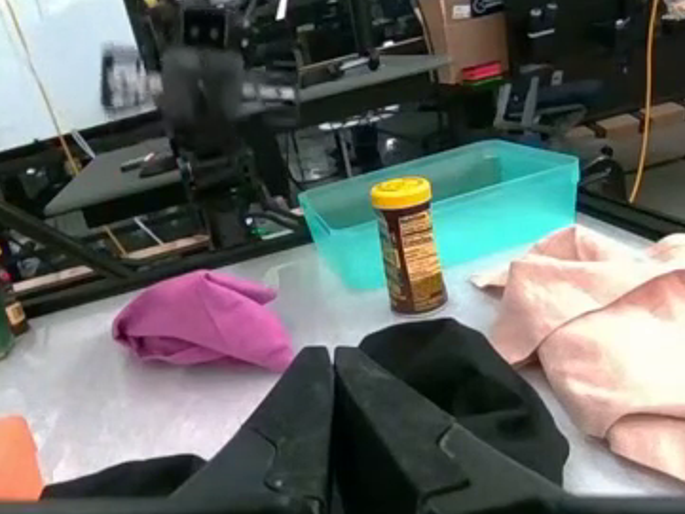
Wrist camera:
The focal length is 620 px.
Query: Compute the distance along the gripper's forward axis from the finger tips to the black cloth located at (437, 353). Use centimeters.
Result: 20.7 cm
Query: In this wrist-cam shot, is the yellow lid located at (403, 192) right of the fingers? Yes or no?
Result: yes
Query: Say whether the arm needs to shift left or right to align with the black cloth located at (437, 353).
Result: right
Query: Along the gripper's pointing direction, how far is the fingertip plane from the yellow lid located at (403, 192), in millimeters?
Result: 383 mm
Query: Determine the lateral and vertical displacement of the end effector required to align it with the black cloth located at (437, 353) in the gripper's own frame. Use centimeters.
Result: 7.8 cm right; 10.9 cm down
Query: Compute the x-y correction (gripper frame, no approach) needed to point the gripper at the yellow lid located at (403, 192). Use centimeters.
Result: 8.8 cm right; 6.1 cm down
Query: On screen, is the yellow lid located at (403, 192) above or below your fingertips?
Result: above
